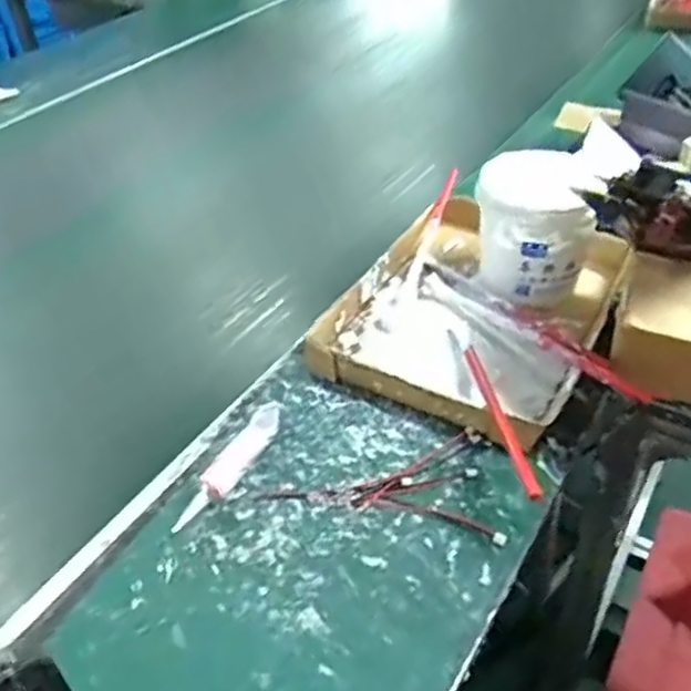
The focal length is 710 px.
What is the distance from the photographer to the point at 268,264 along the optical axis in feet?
6.78

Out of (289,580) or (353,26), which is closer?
(289,580)

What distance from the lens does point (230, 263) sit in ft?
6.99

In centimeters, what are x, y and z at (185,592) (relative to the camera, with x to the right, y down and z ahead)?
(-11.5, 17.9, 51.1)

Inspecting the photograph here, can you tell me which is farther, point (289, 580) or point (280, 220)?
point (280, 220)

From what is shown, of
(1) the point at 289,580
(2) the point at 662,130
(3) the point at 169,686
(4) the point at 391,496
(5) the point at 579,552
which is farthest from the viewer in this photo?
(5) the point at 579,552

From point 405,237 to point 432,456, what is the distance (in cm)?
32.2

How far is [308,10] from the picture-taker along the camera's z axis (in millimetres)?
2398

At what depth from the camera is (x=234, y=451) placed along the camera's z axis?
592 mm

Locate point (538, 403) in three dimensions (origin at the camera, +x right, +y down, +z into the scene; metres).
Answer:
(0.177, 0.053, 0.651)

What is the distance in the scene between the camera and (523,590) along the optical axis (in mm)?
1115

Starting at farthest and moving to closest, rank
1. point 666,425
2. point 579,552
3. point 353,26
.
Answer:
point 353,26 → point 579,552 → point 666,425

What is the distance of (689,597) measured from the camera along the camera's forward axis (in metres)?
1.00

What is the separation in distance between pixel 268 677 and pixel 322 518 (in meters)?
0.13

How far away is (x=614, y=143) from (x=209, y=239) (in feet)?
5.29

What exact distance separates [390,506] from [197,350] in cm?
168.6

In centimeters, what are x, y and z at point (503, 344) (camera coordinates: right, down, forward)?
(15.6, -0.1, 70.0)

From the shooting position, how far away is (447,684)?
1.483 ft

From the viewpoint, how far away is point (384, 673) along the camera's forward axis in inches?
18.24

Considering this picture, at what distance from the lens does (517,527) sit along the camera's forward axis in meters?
0.54

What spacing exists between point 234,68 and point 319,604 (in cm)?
184.9

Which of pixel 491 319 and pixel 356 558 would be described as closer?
pixel 356 558

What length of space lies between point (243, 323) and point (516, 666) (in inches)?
49.43
